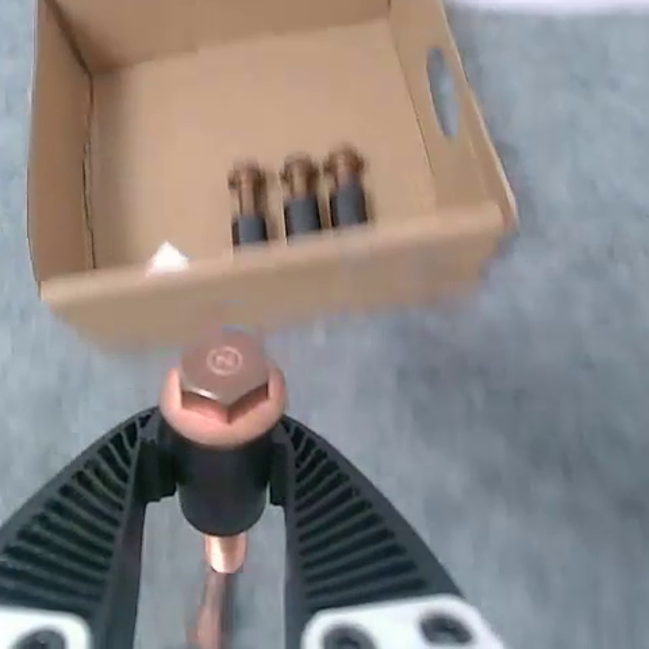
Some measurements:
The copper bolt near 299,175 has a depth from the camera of 12in.
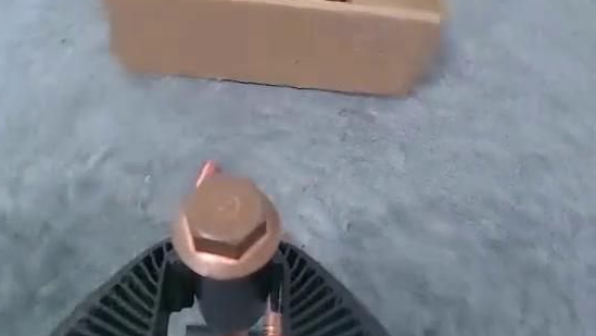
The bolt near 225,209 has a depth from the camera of 4in.
